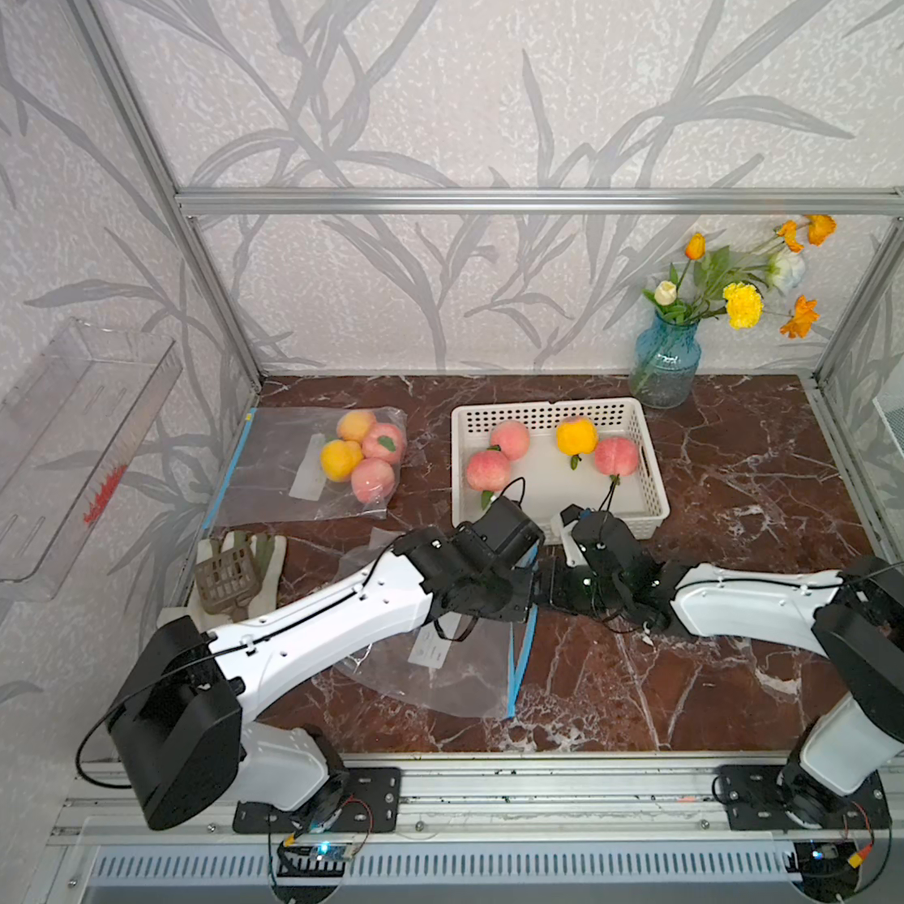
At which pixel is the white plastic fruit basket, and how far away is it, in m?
(546, 457), 1.103 m
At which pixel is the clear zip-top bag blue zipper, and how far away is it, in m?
(290, 463), 1.087 m
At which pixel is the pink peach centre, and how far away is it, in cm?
(485, 470), 100.0 cm
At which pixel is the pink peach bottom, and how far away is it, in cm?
(383, 440), 104.4 cm
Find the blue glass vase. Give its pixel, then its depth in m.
(666, 356), 1.109 m
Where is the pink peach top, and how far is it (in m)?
(512, 439), 1.055 m
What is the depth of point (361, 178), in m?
0.954
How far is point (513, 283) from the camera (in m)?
1.113
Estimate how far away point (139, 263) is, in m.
0.905
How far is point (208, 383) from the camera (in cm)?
111.3
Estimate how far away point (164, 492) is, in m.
0.975
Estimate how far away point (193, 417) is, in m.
1.065
